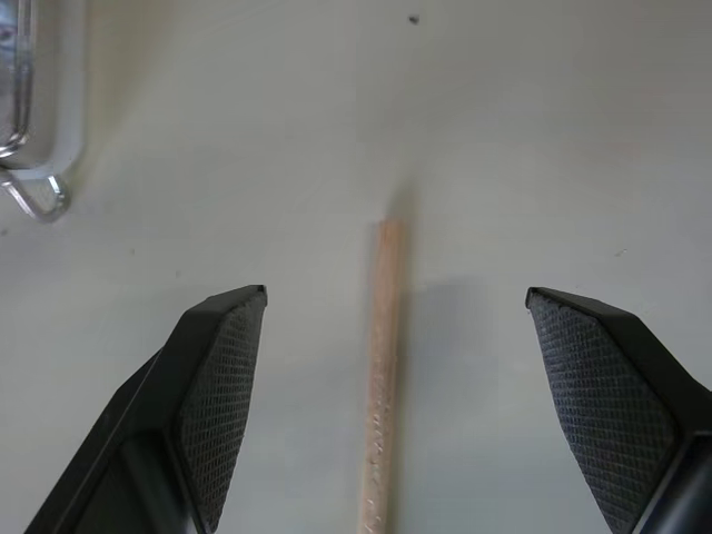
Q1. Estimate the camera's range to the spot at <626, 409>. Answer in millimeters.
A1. around 68 mm

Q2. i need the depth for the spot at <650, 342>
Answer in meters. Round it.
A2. around 0.07 m

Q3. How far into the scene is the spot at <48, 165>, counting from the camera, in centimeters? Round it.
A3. around 14 cm

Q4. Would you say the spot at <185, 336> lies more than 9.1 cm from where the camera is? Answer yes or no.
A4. no

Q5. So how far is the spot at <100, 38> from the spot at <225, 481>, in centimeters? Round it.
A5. around 15 cm

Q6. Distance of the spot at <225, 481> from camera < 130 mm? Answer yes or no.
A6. yes

